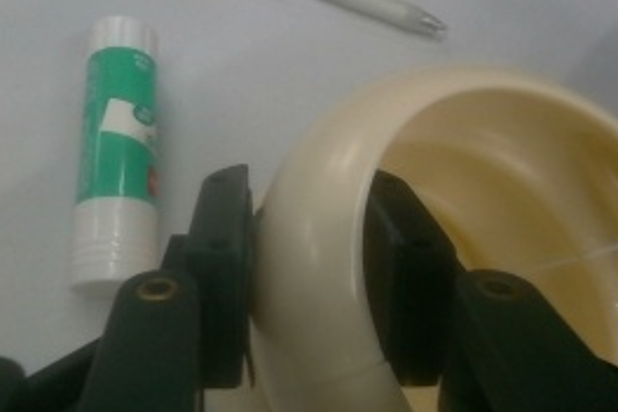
Query: how wide would u say the glue stick at pixel [118, 167] is
(Unit: centimeters)
Result: 2.3
Query: Camera-to-glue stick at pixel [118, 167] range, in centimeters?
Result: 15.8
